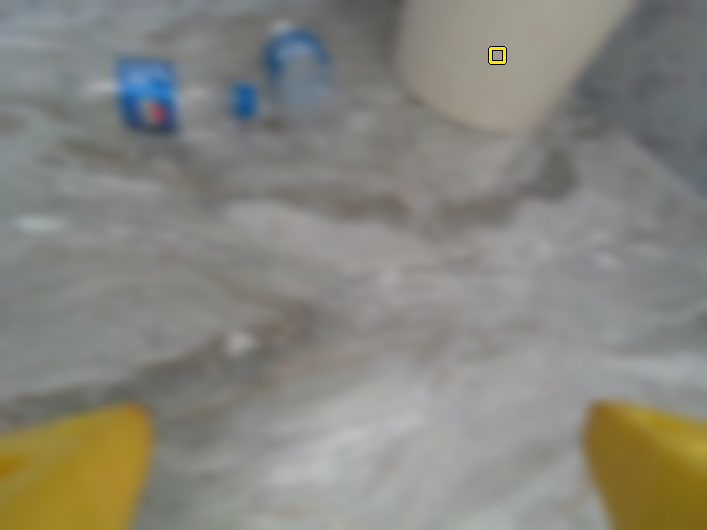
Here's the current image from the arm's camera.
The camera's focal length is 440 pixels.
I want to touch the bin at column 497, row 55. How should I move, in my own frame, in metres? 0.134 m to the right, 0.076 m up, 0.418 m forward
